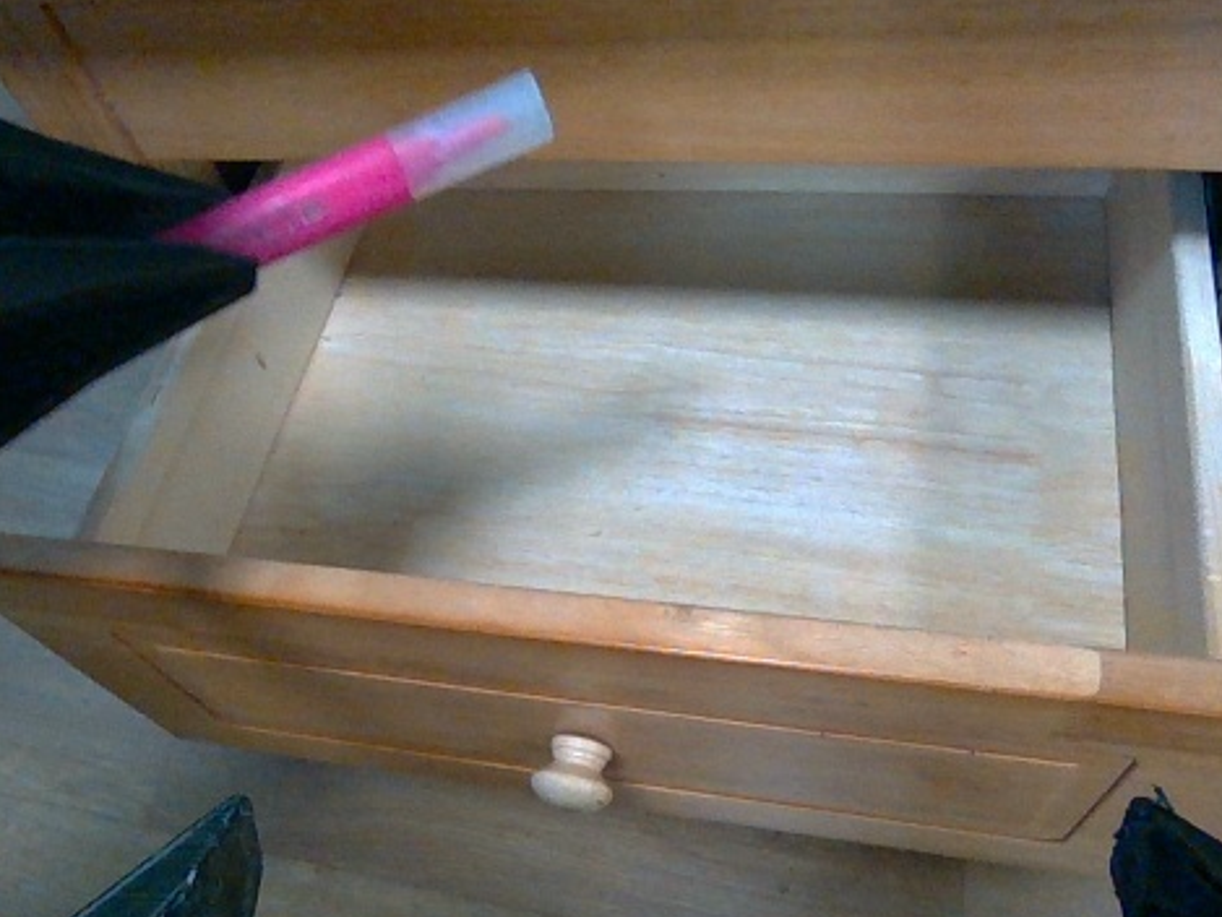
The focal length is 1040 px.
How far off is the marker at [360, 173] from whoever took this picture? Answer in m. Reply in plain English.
The marker at [360, 173] is at a depth of 0.228m.

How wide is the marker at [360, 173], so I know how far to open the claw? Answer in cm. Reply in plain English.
Edge to edge, the marker at [360, 173] spans 1.6cm.

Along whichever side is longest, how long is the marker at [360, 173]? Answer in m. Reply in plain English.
The longest measurement of the marker at [360, 173] is around 0.081m.

